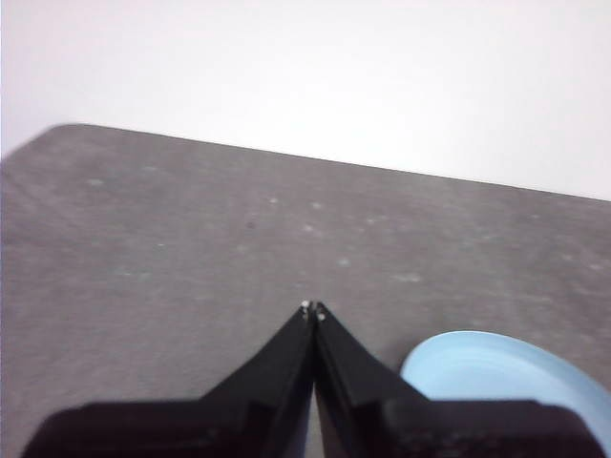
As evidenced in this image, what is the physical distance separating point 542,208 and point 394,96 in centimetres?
34.9

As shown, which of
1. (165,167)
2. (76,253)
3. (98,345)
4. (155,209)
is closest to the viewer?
(98,345)

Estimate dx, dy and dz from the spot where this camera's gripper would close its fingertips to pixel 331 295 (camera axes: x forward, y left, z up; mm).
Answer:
(343, -19, -41)

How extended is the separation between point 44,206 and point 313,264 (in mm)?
322

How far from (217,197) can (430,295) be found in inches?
12.48

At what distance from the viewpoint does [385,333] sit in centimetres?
43.0

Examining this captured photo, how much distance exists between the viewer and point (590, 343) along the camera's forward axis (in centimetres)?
48.1

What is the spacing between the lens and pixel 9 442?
27.3cm

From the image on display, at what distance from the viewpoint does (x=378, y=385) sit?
0.083 metres

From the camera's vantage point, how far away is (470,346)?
411 millimetres

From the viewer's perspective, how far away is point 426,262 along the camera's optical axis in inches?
22.23

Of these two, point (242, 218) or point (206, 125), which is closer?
point (242, 218)

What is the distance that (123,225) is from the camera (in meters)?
0.506

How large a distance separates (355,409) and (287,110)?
75.4 cm

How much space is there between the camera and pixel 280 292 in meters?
0.454

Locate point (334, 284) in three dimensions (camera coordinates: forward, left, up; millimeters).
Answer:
(484, -24, -62)

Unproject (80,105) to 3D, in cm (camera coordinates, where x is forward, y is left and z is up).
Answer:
(74.4, 39.7, 21.3)

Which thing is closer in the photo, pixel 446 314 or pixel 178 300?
pixel 178 300

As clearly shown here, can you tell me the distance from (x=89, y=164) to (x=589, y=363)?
0.674 m

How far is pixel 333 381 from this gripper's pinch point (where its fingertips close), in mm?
36

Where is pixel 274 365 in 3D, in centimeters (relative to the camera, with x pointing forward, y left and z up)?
(9.1, 0.8, -2.9)

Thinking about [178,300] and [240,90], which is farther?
[240,90]

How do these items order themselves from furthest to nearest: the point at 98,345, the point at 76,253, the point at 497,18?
the point at 497,18 → the point at 76,253 → the point at 98,345

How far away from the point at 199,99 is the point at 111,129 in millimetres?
162

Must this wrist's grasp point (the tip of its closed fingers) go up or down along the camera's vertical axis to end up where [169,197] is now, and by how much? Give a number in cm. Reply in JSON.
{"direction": "up", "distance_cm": 7.4}

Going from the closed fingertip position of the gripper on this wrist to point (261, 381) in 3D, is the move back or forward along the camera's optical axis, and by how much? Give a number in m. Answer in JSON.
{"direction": "back", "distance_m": 0.038}

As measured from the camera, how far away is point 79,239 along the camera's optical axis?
468 mm
